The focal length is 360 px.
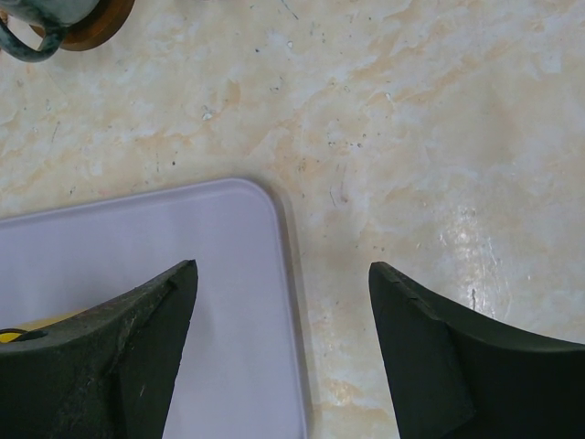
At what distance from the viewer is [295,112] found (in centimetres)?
26.7

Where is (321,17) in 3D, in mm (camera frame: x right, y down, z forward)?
(21, -152, 264)

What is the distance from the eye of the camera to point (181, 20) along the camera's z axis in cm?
28.8

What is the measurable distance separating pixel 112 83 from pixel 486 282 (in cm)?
32.9

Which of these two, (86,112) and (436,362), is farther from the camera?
(86,112)

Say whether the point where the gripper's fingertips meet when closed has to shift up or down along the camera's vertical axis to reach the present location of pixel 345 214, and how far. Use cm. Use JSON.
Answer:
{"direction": "up", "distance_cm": 2.6}

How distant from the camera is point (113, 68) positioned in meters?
0.301

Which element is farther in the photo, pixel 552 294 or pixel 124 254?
pixel 124 254

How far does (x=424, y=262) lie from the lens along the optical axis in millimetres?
246

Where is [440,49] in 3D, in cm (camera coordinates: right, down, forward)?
(10.2, -11.9, 24.5)

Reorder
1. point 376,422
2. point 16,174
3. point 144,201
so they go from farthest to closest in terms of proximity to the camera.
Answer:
point 16,174
point 144,201
point 376,422

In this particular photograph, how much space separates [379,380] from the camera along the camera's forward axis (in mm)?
251

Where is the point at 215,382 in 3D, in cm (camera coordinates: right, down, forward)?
(-6.0, 12.4, 27.7)

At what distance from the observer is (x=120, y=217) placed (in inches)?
11.62

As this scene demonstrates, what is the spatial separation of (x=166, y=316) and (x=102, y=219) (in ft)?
0.729

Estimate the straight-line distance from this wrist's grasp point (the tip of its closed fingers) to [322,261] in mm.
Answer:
115

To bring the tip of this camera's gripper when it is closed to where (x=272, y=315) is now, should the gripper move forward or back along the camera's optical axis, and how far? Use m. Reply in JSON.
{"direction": "forward", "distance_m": 0.117}

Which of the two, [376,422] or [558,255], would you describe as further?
[376,422]

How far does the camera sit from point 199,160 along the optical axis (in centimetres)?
28.3

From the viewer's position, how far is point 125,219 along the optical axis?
29.4 cm

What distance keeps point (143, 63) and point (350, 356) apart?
0.931 ft

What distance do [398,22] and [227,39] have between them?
0.129m

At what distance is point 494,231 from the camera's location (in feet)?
0.776

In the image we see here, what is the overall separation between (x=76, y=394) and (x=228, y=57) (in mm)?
267

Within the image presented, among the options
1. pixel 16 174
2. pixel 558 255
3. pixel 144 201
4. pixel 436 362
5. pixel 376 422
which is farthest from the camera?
pixel 16 174

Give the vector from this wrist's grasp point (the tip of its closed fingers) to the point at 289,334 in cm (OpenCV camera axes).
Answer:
(0.1, 6.2, 11.4)

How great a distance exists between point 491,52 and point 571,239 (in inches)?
5.25
